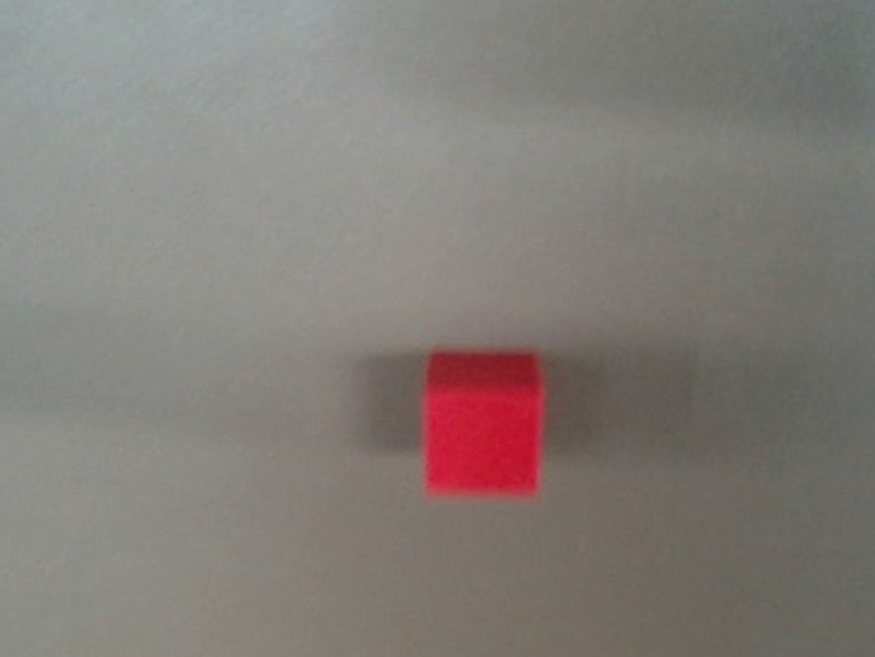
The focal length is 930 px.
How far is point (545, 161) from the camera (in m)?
0.277
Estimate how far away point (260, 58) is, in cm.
26.6
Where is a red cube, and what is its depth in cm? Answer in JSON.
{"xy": [483, 411], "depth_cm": 27.6}
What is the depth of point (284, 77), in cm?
26.8
